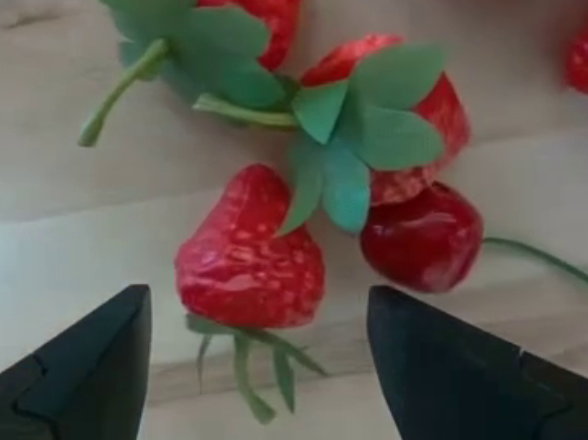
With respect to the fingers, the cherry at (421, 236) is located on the right.
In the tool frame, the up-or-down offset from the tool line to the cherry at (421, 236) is 1.6 cm up.
